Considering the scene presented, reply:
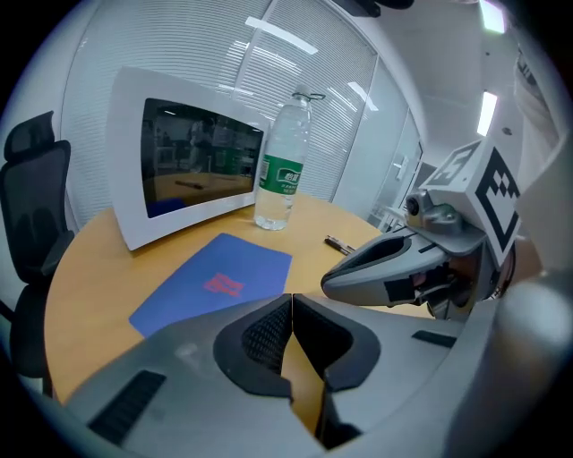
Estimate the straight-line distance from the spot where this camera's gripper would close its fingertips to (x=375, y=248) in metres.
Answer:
0.09

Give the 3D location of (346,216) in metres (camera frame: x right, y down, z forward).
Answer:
(0.268, -0.052, 0.599)

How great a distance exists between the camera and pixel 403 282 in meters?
0.07

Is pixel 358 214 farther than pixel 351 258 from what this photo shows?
Yes

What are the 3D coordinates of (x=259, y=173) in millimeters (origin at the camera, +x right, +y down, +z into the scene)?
(-85, -156, 361)

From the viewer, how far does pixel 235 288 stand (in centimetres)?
16.3

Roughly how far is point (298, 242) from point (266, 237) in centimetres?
7.3

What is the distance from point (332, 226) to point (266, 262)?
0.969ft

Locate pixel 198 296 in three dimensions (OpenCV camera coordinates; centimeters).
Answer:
(-11.1, 8.4, 13.6)

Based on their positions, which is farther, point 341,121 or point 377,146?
point 377,146

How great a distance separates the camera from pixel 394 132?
4.516 feet

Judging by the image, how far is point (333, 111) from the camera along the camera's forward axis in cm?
85.7

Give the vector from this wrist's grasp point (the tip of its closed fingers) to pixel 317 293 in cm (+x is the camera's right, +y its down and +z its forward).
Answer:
(3.4, 4.6, 8.0)

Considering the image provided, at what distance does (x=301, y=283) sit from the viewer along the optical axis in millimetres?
202

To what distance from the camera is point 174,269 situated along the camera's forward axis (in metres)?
0.15

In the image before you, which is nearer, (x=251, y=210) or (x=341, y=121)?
(x=251, y=210)

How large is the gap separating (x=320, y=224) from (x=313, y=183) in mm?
820

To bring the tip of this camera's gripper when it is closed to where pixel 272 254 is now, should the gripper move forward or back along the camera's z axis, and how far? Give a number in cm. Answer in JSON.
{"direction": "forward", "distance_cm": 13.3}

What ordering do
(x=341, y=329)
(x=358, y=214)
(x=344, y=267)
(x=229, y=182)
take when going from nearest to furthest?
(x=341, y=329)
(x=344, y=267)
(x=229, y=182)
(x=358, y=214)

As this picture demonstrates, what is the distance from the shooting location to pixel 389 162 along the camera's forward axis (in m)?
1.65

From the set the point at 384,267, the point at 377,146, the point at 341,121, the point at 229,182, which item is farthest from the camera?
the point at 377,146

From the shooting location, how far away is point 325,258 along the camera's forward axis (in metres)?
0.28

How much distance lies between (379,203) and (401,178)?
36.20 inches

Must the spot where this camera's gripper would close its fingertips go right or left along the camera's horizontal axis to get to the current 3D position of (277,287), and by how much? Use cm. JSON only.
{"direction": "left", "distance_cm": 2.5}

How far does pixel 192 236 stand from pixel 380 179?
2277 millimetres

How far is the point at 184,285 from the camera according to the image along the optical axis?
5.52 inches

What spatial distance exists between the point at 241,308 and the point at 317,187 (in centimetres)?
122.7
